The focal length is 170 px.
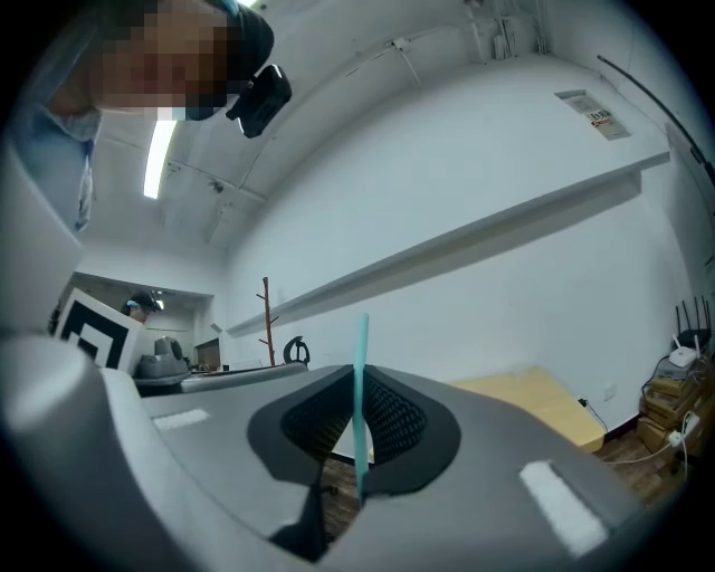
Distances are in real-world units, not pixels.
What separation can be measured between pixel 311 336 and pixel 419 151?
1.59 metres

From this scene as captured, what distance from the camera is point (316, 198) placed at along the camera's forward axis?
1.40 metres

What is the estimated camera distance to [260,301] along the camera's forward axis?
1689 millimetres

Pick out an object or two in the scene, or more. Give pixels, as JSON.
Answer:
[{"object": "teal straw", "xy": [360, 390]}]

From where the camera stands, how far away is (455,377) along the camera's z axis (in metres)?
0.73

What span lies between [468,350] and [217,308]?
3618 mm

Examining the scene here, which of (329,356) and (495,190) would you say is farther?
(329,356)

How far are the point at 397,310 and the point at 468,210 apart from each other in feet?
2.15

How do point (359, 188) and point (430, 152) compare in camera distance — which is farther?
point (359, 188)

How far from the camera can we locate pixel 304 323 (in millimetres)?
1428

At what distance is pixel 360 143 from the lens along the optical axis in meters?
1.22

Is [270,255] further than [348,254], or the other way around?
[270,255]

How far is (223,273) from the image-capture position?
2.85 m

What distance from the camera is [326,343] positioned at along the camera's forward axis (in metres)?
1.25

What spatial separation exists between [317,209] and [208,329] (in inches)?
158.62

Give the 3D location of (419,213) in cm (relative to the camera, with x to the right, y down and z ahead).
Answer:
(32.4, -36.8, 83.2)

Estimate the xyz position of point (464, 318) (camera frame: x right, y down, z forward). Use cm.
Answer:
(53.5, 18.2, 76.4)

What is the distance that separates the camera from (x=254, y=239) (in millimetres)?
2145
